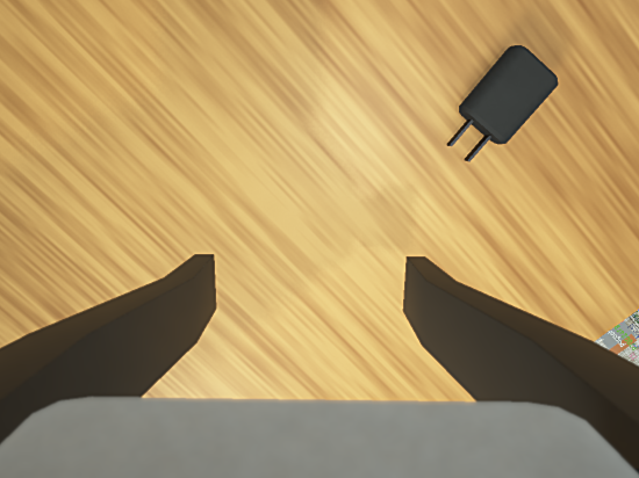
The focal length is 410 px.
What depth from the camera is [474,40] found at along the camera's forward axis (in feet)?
0.695

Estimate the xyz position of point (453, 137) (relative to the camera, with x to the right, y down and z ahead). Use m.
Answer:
(0.071, -0.054, 0.217)

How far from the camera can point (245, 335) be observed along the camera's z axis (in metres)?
0.253

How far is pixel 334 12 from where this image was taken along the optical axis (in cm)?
20.8

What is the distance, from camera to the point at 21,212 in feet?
0.762

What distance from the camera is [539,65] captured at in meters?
0.200

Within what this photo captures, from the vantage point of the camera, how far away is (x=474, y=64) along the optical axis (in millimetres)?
215

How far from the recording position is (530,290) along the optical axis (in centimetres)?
24.7

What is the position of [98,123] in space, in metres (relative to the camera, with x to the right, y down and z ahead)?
(-0.121, -0.063, 0.220)

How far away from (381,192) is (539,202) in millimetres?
89

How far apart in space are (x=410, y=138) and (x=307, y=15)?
3.28 inches

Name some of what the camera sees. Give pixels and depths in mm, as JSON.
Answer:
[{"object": "plug", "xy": [505, 98], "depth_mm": 203}]

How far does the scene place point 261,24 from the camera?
0.209m

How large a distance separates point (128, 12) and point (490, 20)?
186 mm

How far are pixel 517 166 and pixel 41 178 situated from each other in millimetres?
267
